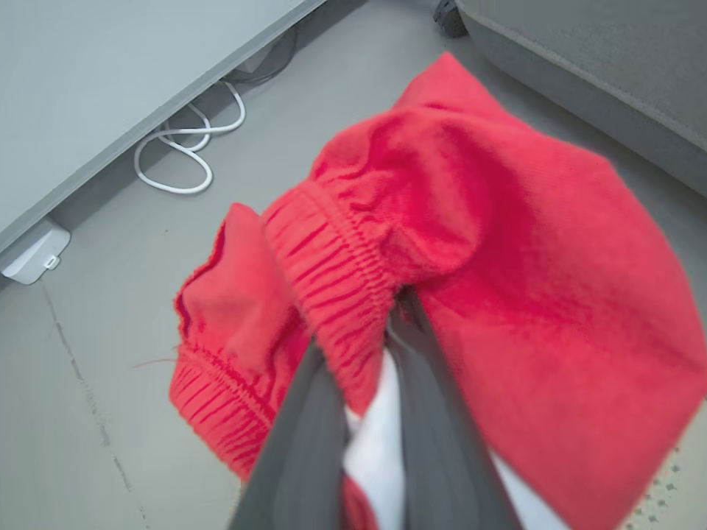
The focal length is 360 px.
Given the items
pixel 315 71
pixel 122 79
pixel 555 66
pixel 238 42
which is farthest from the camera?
pixel 315 71

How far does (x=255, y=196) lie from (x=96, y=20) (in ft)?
0.85

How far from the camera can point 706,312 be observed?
0.35 m

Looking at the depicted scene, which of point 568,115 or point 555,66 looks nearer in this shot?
point 555,66

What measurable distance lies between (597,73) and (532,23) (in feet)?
0.29

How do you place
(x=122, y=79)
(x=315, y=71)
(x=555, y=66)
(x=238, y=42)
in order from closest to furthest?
(x=555, y=66) → (x=122, y=79) → (x=238, y=42) → (x=315, y=71)

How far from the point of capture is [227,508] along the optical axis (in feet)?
1.26

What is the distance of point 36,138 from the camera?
436mm

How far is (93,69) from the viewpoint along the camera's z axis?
0.43 m

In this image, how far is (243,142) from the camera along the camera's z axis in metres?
0.56

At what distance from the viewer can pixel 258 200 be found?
1.699 ft

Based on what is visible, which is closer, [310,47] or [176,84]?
[176,84]

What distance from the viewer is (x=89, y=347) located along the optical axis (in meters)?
0.48

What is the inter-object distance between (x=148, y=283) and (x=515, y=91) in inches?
23.05

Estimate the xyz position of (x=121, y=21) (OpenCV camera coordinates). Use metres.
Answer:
(-0.267, -0.280, 0.412)

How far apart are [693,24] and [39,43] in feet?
2.01

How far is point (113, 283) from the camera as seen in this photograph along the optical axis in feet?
1.68

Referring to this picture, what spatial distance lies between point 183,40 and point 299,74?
0.18 meters

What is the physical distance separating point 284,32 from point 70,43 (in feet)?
1.08

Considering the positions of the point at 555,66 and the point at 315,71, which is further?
the point at 315,71

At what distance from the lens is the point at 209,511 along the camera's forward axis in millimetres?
388

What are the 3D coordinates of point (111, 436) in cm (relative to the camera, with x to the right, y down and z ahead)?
(-28.2, 20.1, 43.7)

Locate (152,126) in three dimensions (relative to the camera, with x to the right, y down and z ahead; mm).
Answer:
(-284, -197, 519)
